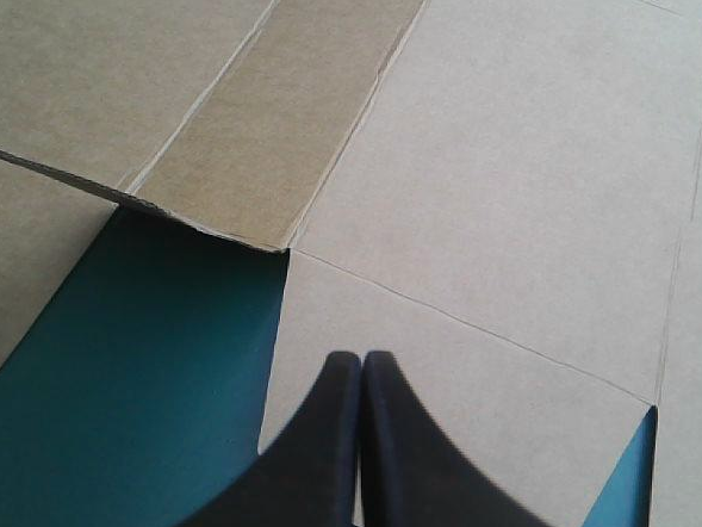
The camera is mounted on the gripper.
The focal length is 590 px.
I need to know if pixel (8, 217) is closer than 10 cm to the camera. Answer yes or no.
No.
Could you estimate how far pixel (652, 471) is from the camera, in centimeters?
25.7
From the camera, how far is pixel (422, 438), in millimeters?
87
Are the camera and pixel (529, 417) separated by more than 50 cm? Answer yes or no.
No.
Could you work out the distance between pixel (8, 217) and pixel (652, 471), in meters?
0.324
